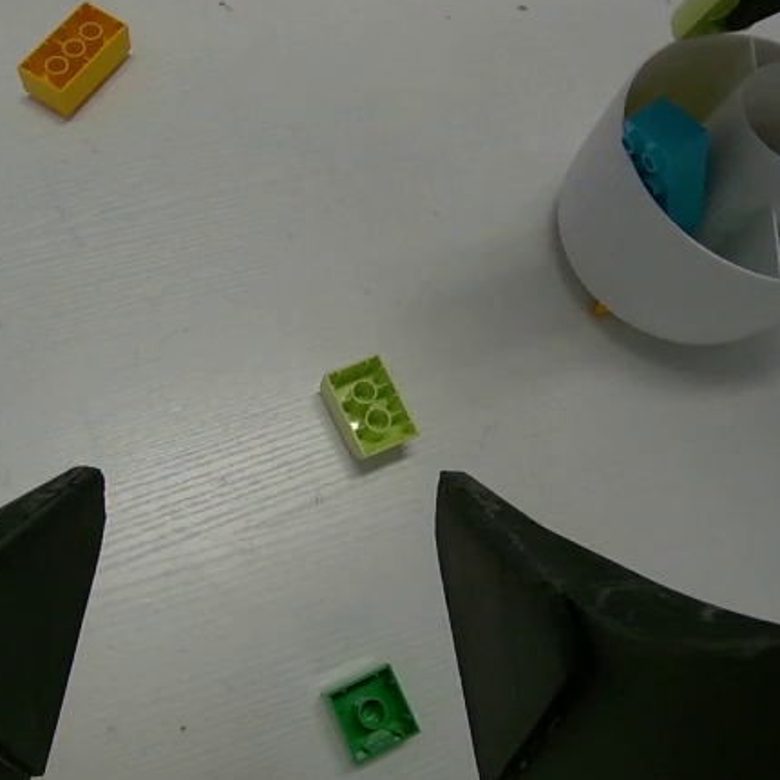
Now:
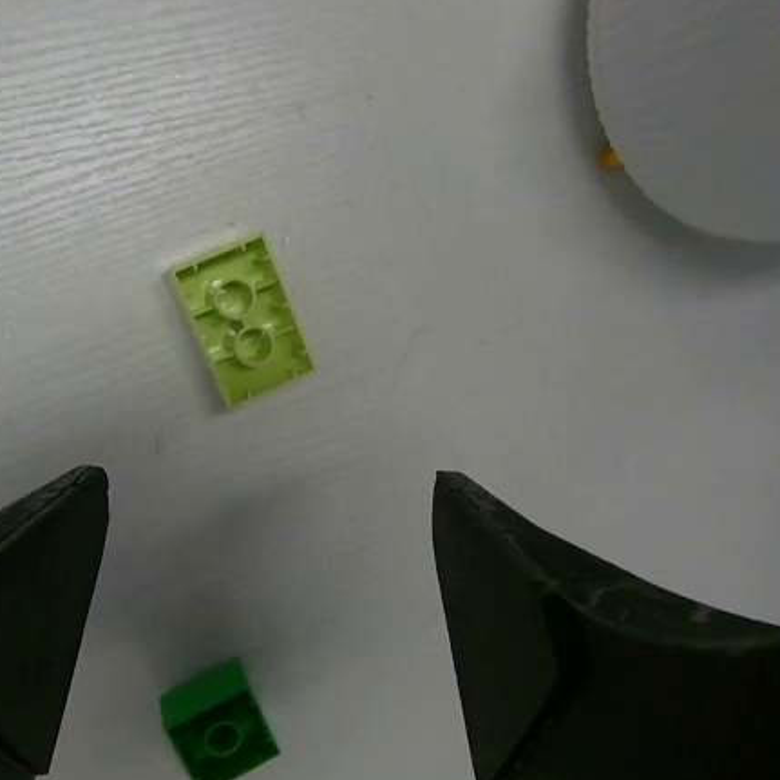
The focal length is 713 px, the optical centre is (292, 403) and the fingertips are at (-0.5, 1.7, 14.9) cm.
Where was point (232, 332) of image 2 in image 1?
[364, 411]
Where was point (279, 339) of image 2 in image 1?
[394, 416]
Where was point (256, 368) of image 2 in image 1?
[380, 433]
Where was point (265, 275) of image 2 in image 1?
[382, 379]
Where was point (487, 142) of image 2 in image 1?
[513, 306]
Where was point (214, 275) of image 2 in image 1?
[351, 380]
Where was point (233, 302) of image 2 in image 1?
[363, 394]
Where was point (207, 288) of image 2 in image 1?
[347, 387]
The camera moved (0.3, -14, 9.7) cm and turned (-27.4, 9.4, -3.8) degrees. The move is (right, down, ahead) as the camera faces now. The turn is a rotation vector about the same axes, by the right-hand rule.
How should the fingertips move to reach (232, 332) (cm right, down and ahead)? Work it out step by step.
Match in image 1: (364, 411)
Lens distortion: small
Corrected for the turn = (364, 411) rotated by (27.4, -9.4, 3.8) degrees = (258, 45)
Disparity in y = 45 - 332 = -287 px
Pixels from centre = 45 - 403 = -358 px
Depth = (focal length × move down - pixels from centre × move ahead) / disparity = (713 × (-14) - (-358) × 9.7) / (-287) = (-9982 - (-3472.6)) / (-287) = -6509.4 / (-287) = 22.7 cm
Right of the camera = (x - centre x) × depth / focal length = (232 - 292) × 22.7 / 713 = -1.9 cm
Down from the camera = (y - centre y) × depth / focal length = (332 - 403) × 22.7 / 713 = -2.3 cm
Offset = (right, down, depth) - fingertips = (-1.9, -2.3, 22.7) - (-0.5, 1.7, 14.9) = (-1.4, -4.0, 7.8) cm
Between the fingers? no
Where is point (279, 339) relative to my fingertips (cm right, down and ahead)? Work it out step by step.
Match in image 1: (394, 416)
Lens distortion: small
Corrected for the turn = (394, 416) rotated by (27.4, -9.4, 3.8) degrees = (290, 55)
Disparity in y = 55 - 339 = -284 px
Pixels from centre = 55 - 403 = -348 px
Depth = (focal length × move down - pixels from centre × move ahead) / disparity = (713 × (-14) - (-348) × 9.7) / (-284) = (-9982 - (-3375.6)) / (-284) = -6606.4 / (-284) = 23.3 cm
Right of the camera = (x - centre x) × depth / focal length = (279 - 292) × 23.3 / 713 = -0.4 cm
Down from the camera = (y - centre y) × depth / focal length = (339 - 403) × 23.3 / 713 = -2.1 cm
Offset = (right, down, depth) - fingertips = (-0.4, -2.1, 23.3) - (-0.5, 1.7, 14.9) = (0.1, -3.8, 8.4) cm
Between the fingers? no
